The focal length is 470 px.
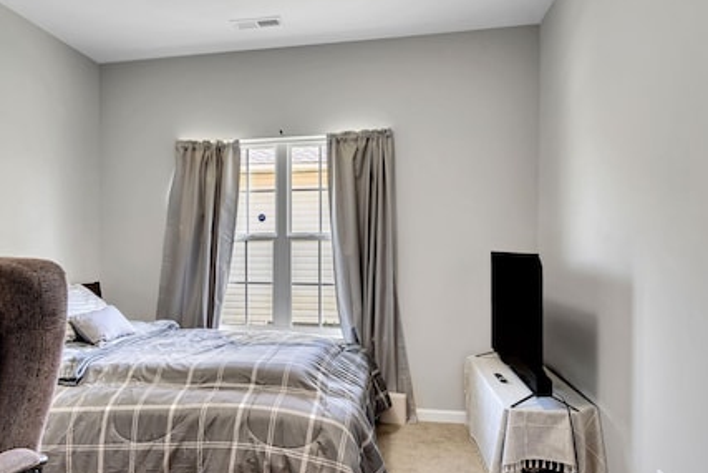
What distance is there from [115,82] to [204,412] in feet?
10.1

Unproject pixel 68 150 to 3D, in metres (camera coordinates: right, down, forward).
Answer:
(-2.18, -0.66, 3.35)

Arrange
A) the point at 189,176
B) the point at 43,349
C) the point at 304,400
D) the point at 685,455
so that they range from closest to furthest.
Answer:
the point at 43,349 → the point at 685,455 → the point at 304,400 → the point at 189,176

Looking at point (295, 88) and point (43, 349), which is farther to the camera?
point (295, 88)

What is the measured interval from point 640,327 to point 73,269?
11.7ft

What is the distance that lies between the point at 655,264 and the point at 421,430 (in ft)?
6.44

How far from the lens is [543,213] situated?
3328mm

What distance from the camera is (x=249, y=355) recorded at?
2404 mm

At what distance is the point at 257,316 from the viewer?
3.70 m

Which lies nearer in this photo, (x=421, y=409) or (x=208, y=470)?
(x=208, y=470)

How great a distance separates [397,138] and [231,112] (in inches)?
52.4

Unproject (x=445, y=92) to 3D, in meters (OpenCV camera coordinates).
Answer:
(0.64, -1.04, 3.48)

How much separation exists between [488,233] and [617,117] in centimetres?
138

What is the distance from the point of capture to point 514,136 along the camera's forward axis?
3.45m

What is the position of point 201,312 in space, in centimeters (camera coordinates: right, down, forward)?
(-120, 59, 351)

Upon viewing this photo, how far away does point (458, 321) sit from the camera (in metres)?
3.46

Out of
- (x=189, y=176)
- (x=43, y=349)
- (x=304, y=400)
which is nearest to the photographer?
(x=43, y=349)

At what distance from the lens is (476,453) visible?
2.90 m

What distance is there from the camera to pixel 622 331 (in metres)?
2.10

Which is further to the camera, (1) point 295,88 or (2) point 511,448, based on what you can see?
(1) point 295,88

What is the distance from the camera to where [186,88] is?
3.68 meters

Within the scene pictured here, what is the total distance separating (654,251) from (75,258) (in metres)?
3.60

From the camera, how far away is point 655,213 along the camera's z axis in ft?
6.09
